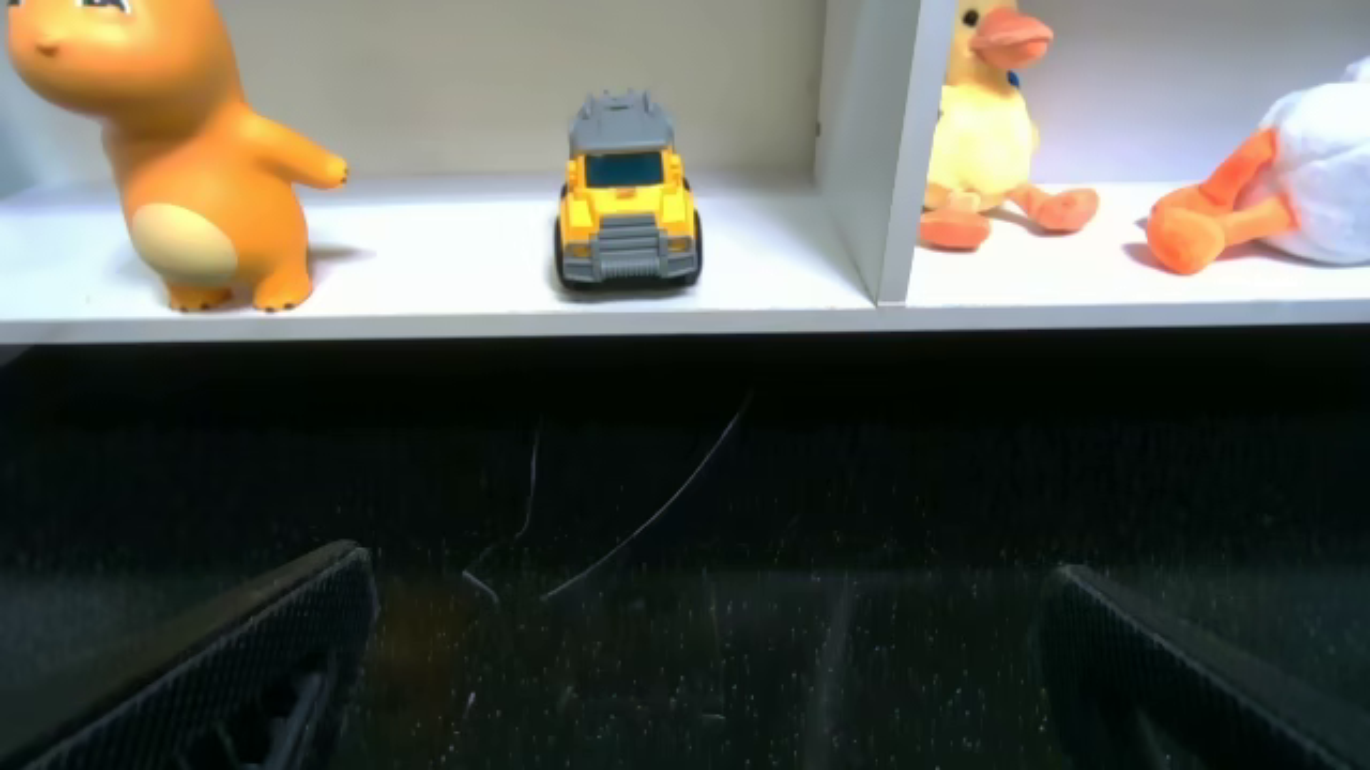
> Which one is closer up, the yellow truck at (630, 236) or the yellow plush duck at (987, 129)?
The yellow truck.
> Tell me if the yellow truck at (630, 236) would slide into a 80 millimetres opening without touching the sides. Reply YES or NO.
YES.
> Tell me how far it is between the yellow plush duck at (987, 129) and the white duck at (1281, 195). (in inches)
4.9 inches.
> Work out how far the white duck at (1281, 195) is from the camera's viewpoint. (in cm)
30.0 centimetres.
